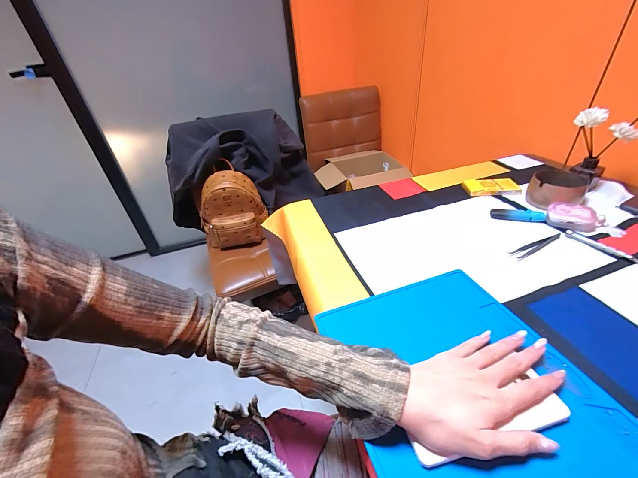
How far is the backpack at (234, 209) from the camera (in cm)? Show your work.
Opposite edges: (231, 170), (231, 247)
Real span ≈ 27.6 cm
Span in pixels = 247 − 170 = 77 px
Focal length ≈ 280 px
Depth = focal length × real span ÷ span in pixels = 280 × 27.6 ÷ 77 = 100.4 cm
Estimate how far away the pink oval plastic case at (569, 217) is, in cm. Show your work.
Opposite edges: (546, 212), (598, 220)
Real span ≈ 9.3 cm
Span in pixels = √((598 − 546)² + (220 − 212)²) = 53 px
Depth = focal length × real span ÷ span in pixels = 280 × 9.3 ÷ 53 = 49.1 cm
